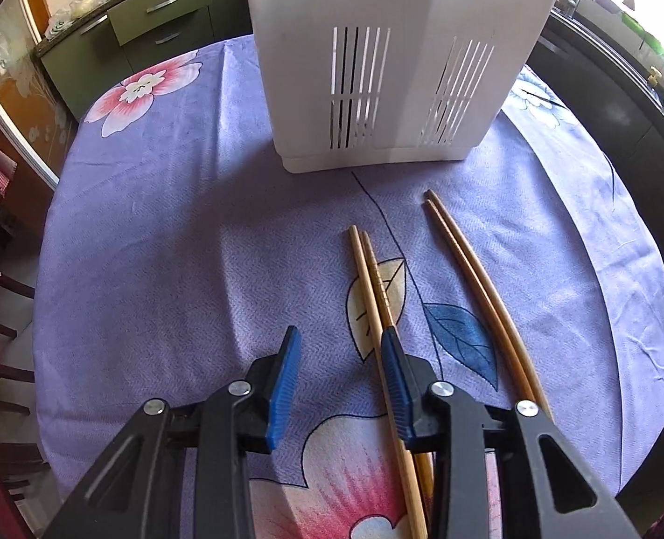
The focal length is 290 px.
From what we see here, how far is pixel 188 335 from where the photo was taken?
0.134 meters

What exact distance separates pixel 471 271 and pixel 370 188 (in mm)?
76

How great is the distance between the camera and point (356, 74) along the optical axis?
0.348 ft

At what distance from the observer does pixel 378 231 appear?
6.18 inches

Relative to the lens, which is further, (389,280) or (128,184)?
(128,184)

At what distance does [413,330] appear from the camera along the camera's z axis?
0.138 m

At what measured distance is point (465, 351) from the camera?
13.3 centimetres

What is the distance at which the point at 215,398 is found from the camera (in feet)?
0.237

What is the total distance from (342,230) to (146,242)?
123 mm

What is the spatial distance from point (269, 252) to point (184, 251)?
5.2 centimetres

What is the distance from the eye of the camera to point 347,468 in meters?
0.112

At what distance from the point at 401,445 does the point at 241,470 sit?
0.090 metres

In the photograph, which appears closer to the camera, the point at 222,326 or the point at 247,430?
the point at 247,430

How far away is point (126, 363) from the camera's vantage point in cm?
12.6

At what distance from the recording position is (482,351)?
0.435 ft

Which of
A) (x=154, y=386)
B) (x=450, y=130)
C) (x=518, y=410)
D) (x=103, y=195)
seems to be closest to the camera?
(x=518, y=410)

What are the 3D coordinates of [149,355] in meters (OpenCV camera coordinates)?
(-0.100, 0.047, 0.128)

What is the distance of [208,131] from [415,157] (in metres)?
0.153

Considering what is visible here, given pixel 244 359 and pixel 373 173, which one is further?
pixel 373 173

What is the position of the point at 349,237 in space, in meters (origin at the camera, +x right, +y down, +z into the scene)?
(0.009, -0.018, 0.155)

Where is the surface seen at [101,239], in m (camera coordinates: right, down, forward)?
(-0.164, -0.020, 0.154)

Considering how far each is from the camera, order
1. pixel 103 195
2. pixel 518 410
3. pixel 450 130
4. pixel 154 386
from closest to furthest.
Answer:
pixel 518 410 → pixel 154 386 → pixel 450 130 → pixel 103 195

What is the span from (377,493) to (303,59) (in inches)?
7.81
